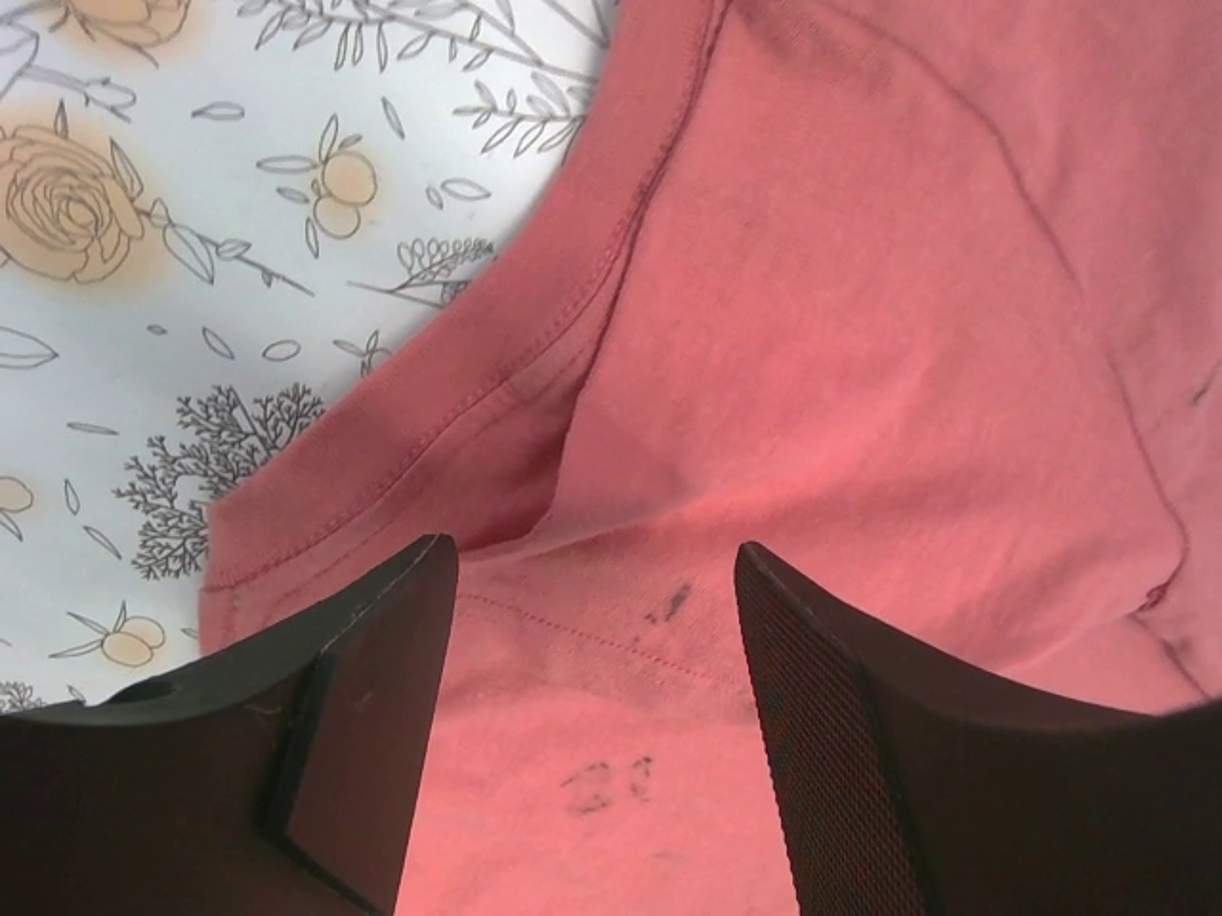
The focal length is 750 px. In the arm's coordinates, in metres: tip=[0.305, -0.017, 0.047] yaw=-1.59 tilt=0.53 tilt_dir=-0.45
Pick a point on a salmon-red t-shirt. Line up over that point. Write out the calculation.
Salmon-red t-shirt: at (854, 296)
Spot straight below the gripper: (570, 513)
Offset right in the image ~ 0.068 m
Offset up in the image ~ 0.043 m
Image right, in the arm's axes = (cos(yaw), sin(yaw)) = (cos(-1.59), sin(-1.59)) = (-0.019, -1.000)
Image up, in the arm's axes = (-sin(yaw), cos(yaw)) = (1.000, -0.019)
Move = offset right * image right + offset up * image up = 0.068 * (-0.019, -1.000) + 0.043 * (1.000, -0.019) = (0.042, -0.069) m
Goal = tip + move = (0.305, -0.017) + (0.042, -0.069) = (0.347, -0.086) m
Distance to move = sqrt(0.042**2 + (-0.069)**2) = 0.081 m
Lined up to begin with (within 0.02 m)? 0.081 >= 0.02, so no
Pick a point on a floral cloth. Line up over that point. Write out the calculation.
Floral cloth: at (252, 189)
Spot straight below the gripper: (570, 513)
Offset right in the image ~ -0.057 m
Offset up in the image ~ 0.068 m
Image right, in the arm's axes = (cos(yaw), sin(yaw)) = (cos(-1.59), sin(-1.59)) = (-0.019, -1.000)
Image up, in the arm's axes = (-sin(yaw), cos(yaw)) = (1.000, -0.019)
Move = offset right * image right + offset up * image up = -0.057 * (-0.019, -1.000) + 0.068 * (1.000, -0.019) = (0.069, 0.056) m
Goal = tip + move = (0.305, -0.017) + (0.069, 0.056) = (0.374, 0.039) m
Distance to move = sqrt(0.069**2 + 0.056**2) = 0.089 m
Lined up to begin with (within 0.02 m)? 0.089 >= 0.02, so no
